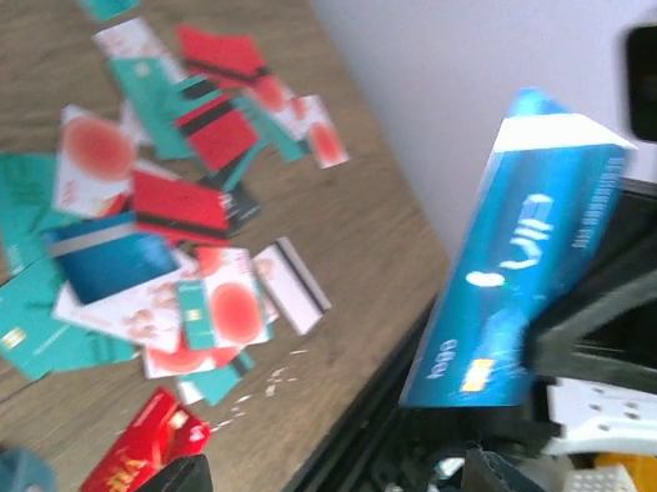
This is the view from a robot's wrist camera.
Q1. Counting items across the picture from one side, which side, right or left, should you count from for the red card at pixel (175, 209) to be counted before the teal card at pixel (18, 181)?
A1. Right.

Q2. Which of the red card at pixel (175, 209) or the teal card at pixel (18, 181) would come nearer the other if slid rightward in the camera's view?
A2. The teal card.

